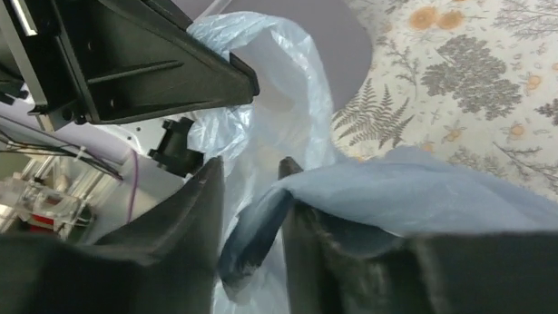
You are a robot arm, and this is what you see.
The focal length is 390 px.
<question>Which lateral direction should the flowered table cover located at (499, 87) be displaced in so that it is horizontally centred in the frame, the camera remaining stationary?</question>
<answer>left</answer>
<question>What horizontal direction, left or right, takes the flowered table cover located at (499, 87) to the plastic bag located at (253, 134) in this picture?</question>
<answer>left</answer>
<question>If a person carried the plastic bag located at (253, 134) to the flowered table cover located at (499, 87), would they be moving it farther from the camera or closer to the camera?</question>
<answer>farther</answer>
